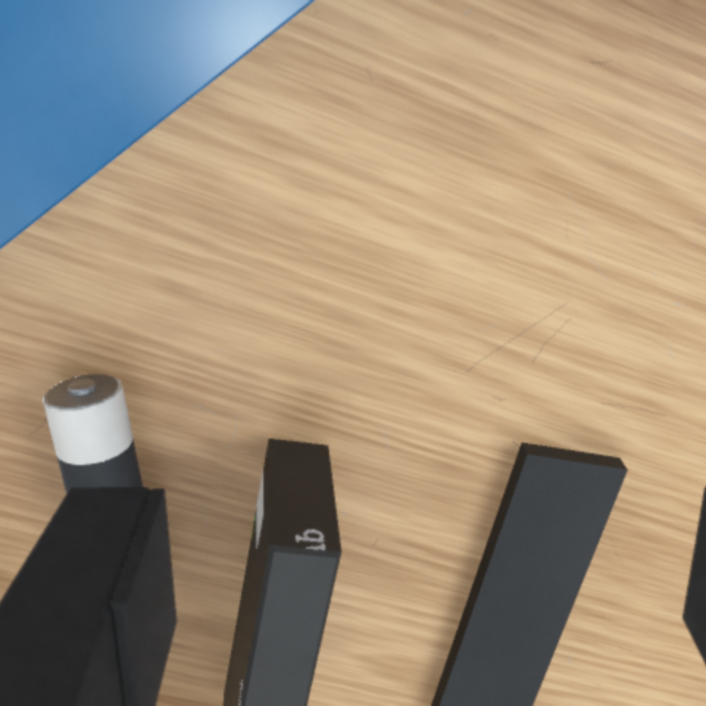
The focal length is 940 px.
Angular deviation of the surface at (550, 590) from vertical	90°
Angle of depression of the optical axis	64°
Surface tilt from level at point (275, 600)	0°
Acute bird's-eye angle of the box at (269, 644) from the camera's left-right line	79°
